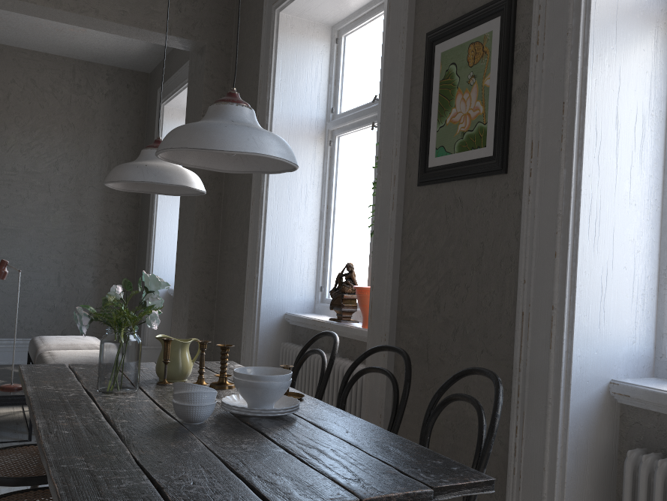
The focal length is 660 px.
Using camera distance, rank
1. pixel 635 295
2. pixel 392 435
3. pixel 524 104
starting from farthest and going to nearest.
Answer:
pixel 524 104 > pixel 635 295 > pixel 392 435

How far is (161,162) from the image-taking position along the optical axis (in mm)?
2533

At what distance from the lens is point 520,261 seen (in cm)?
205

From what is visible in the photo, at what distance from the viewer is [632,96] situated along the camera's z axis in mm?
1992

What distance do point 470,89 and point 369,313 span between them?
105 centimetres

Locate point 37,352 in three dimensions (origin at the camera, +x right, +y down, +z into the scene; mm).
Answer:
(-2307, 797, 5327)

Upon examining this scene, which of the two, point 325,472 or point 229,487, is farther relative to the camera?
point 325,472

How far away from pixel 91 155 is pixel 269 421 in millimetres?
6203

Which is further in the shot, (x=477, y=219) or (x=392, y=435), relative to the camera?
(x=477, y=219)

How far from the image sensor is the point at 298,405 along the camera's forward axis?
6.62ft

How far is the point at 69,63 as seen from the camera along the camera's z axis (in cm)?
735

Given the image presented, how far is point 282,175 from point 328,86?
2.21 feet

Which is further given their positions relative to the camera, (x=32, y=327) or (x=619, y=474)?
(x=32, y=327)

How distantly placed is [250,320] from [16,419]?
200cm

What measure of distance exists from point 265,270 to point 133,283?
3966 mm

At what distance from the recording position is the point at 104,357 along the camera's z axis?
224 centimetres

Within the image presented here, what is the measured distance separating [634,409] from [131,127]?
6778mm

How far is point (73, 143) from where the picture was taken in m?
7.37

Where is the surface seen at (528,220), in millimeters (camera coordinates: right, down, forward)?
(607, -94, 2036)

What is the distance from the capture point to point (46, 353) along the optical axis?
5013 mm

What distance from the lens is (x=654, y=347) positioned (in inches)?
80.4

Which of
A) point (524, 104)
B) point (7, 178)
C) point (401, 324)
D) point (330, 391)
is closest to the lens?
point (524, 104)

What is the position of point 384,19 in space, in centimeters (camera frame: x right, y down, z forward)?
(29, -130, 374)
